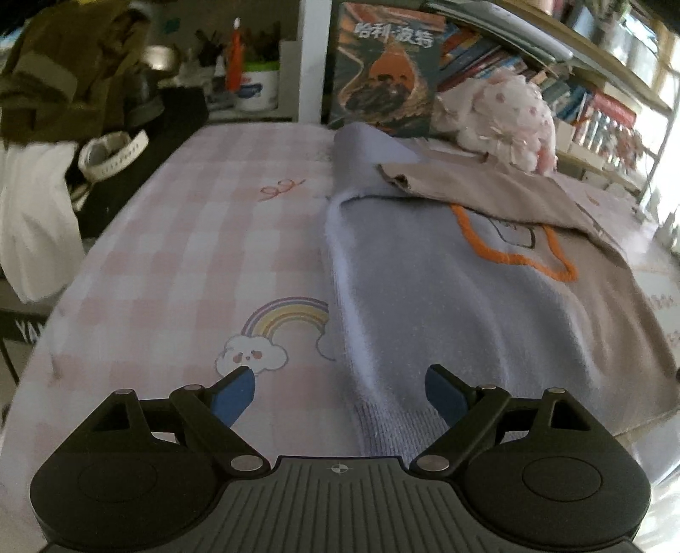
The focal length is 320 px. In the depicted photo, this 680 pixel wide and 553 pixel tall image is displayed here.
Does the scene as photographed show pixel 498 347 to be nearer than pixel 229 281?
Yes

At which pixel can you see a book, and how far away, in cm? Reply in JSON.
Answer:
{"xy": [382, 64], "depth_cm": 40.0}

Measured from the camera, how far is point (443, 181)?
330 mm

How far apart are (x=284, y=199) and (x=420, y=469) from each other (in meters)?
0.282

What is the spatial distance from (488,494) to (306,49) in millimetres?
551

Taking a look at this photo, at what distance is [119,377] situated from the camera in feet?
0.502

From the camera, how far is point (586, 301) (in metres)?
0.233

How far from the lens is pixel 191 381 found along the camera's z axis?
0.528 feet

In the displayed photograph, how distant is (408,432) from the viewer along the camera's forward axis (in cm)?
15.0

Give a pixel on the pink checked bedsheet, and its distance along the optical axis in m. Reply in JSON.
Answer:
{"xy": [191, 255], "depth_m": 0.231}

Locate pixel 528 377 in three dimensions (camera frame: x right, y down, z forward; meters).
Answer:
(0.121, 0.054, 0.175)

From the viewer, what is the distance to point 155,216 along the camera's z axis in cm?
26.5

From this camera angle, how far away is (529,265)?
0.245 meters

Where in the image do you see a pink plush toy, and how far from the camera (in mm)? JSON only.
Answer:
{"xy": [510, 115], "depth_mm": 414}

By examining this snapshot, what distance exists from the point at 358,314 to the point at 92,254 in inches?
9.50

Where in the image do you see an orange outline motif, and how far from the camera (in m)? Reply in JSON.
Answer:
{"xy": [517, 258], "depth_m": 0.249}

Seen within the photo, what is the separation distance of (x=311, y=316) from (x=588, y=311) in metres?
0.244

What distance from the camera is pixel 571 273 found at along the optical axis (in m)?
0.261

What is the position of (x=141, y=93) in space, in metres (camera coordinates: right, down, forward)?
(-0.273, -0.274, 0.307)

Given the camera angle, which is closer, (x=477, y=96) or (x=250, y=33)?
(x=477, y=96)

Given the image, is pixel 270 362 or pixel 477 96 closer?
pixel 270 362
